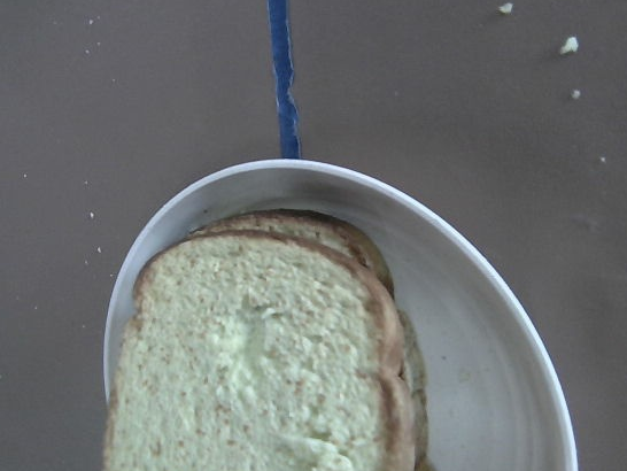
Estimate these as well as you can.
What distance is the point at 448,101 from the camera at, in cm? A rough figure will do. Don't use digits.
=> nineteen centimetres
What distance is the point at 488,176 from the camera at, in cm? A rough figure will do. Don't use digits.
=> nineteen centimetres
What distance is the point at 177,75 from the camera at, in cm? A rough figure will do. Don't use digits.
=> twenty-five centimetres
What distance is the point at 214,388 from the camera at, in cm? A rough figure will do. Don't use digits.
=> eighteen centimetres
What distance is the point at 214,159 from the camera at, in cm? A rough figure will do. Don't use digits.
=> twenty-four centimetres
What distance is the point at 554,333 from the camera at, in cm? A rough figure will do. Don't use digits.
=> eighteen centimetres
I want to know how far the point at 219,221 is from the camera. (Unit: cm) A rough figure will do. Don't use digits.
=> twenty-one centimetres
